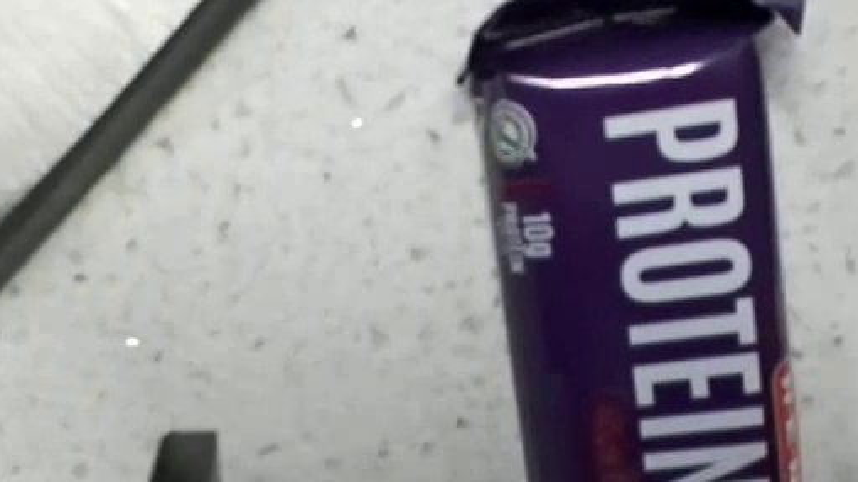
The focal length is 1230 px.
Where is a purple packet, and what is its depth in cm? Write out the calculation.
Location: (612, 66)
Opposite edges: (512, 356), (785, 342)
Size in pixels = √((785 - 512)² + (356 - 342)²) = 273 px
Actual size ≈ 3.6 cm
Depth = focal length · actual size / size in pixels = 1230 · 3.6 / 273 = 16.2 cm
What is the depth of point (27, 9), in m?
0.183
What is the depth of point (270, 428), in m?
0.197
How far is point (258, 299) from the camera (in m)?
0.193
